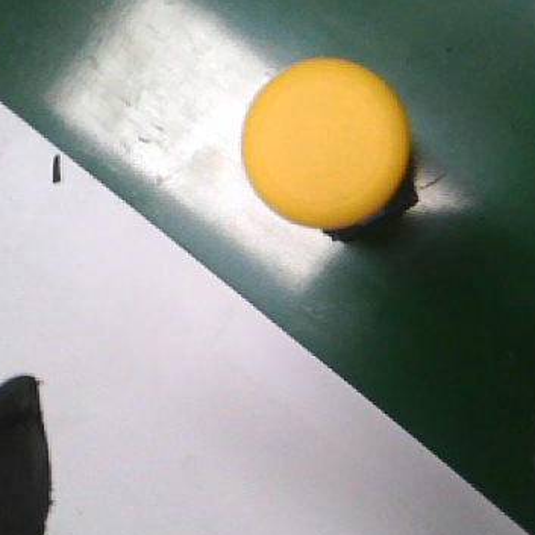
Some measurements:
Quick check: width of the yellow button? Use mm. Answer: Around 36 millimetres across.
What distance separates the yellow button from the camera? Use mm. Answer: About 155 millimetres.
